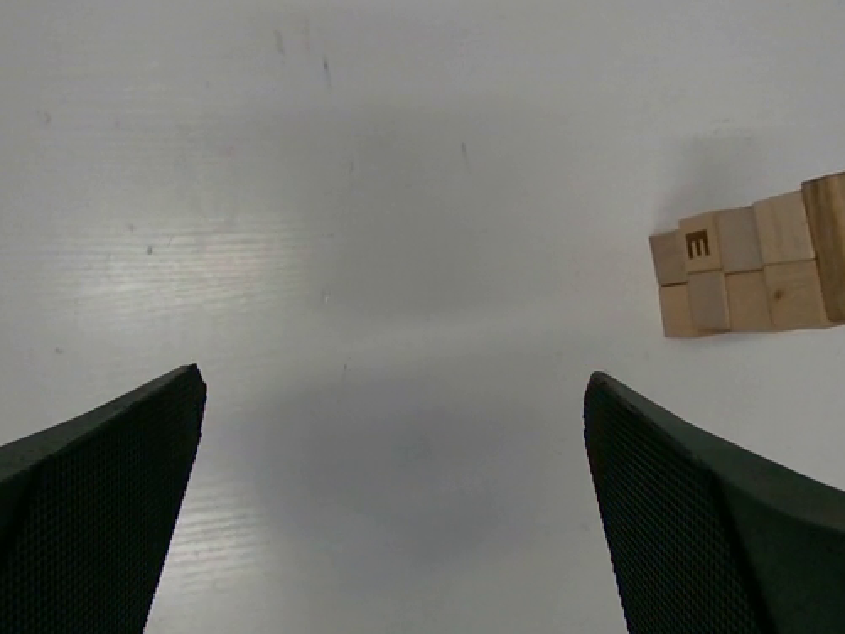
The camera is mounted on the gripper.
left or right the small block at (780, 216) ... Right
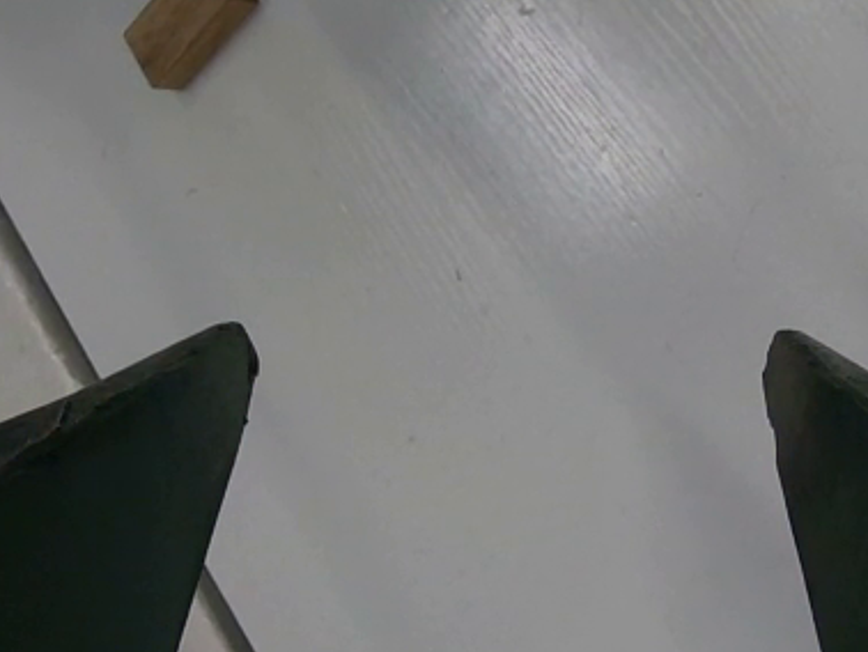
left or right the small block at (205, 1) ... Left
